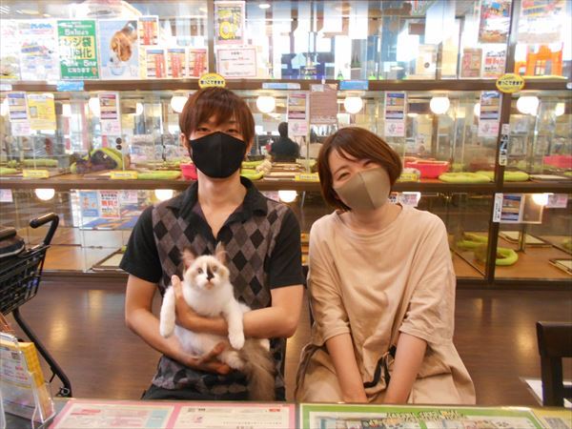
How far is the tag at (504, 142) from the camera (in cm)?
295.7
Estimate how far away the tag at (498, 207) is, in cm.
303.7
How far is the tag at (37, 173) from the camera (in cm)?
338.8
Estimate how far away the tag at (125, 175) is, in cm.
313.8
